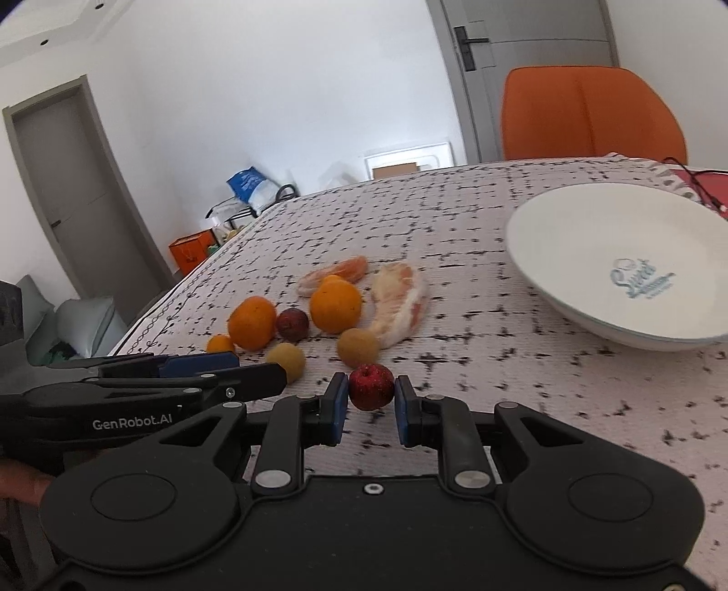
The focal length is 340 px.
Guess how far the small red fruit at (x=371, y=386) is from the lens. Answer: 13.3 cm.
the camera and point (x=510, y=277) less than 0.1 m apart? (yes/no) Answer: No.
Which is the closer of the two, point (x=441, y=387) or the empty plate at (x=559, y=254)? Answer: Point (x=441, y=387).
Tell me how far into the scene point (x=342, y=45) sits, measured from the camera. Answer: 135.4 cm.
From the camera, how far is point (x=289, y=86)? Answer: 155.0 cm.
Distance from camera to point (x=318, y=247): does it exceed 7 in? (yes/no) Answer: Yes.
